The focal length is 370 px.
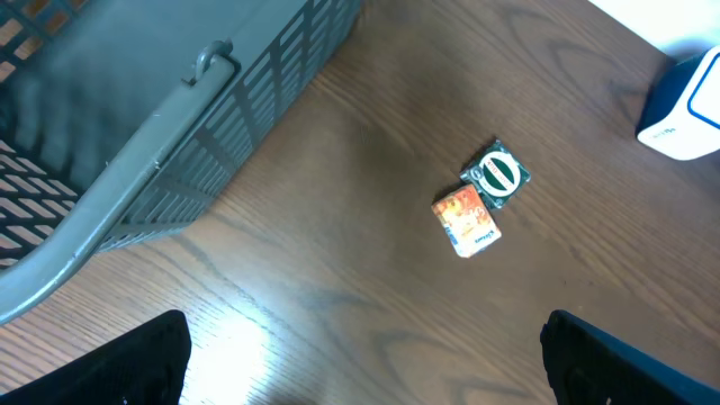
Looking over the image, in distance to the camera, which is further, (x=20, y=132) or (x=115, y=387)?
(x=20, y=132)

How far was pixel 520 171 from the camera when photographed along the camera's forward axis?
45.5 cm

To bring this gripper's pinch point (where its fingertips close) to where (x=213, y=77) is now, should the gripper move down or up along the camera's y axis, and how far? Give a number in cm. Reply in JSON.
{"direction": "up", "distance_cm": 9.3}

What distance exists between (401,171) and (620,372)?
404 mm

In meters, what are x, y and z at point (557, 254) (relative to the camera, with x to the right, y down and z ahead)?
(0.258, 0.068, 0.480)

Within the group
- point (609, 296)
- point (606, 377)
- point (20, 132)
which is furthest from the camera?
point (609, 296)

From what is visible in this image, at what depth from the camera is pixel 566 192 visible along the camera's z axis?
0.49 metres

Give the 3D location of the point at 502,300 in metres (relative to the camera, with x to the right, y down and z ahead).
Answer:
(0.178, 0.124, 0.462)

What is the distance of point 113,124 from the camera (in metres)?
0.41

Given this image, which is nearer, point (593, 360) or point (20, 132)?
point (593, 360)

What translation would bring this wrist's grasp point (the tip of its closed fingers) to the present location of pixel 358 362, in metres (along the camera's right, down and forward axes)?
(-0.003, 0.154, 0.333)

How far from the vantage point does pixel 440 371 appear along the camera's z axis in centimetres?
44.1

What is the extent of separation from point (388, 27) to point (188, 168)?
1.155ft

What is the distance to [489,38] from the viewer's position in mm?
506

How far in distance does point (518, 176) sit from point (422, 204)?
0.12 metres

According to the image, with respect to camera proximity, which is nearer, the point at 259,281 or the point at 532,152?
the point at 259,281

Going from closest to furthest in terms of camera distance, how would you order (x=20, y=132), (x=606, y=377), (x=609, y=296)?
1. (x=606, y=377)
2. (x=20, y=132)
3. (x=609, y=296)

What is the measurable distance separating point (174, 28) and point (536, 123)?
479mm

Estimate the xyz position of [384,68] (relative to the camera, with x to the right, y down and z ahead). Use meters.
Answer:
(0.029, -0.177, 0.477)

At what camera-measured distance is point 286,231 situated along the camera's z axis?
43.4cm

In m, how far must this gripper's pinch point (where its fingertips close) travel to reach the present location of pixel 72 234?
0.14

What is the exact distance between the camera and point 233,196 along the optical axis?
0.43 metres

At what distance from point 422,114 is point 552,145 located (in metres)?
0.19

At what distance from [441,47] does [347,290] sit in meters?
0.34

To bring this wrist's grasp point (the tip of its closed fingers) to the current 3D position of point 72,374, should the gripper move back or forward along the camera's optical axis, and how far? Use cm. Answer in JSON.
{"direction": "back", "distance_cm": 3.1}

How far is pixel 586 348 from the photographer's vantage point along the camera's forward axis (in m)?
0.08

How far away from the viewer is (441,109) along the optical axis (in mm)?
482
